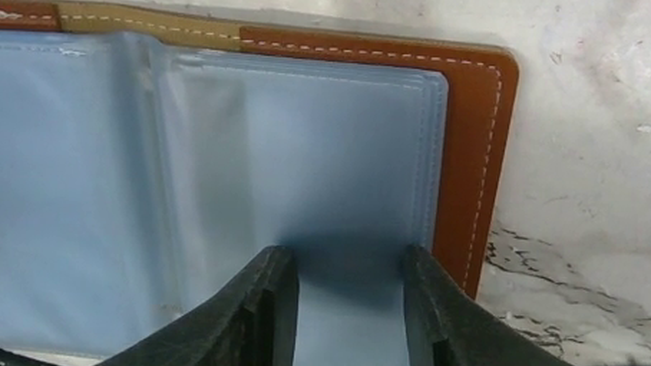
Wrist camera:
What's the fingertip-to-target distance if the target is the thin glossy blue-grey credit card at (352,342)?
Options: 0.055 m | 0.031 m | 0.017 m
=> 0.031 m
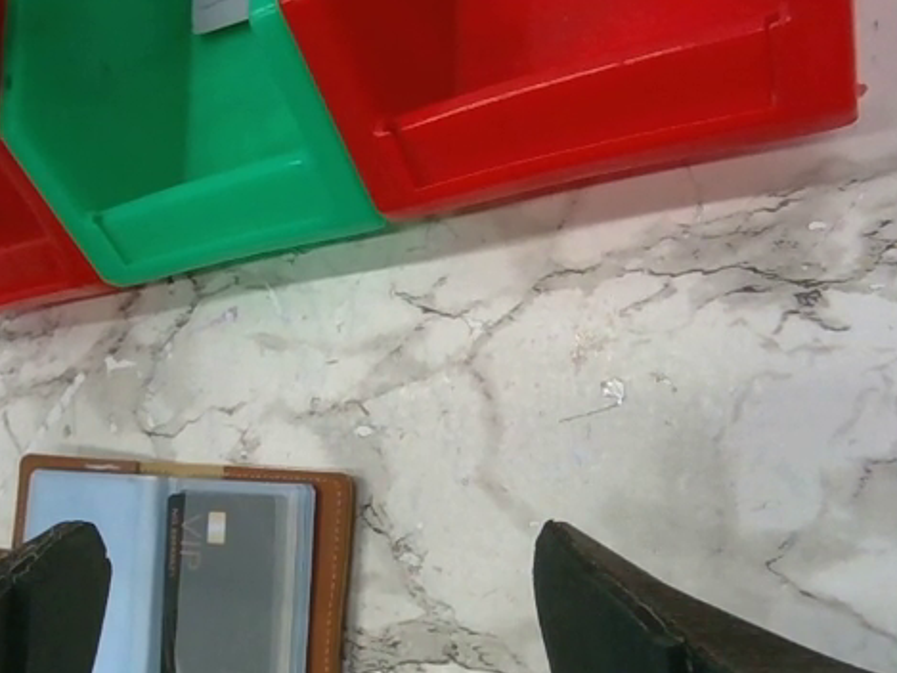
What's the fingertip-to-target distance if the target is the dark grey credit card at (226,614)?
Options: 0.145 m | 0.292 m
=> 0.145 m
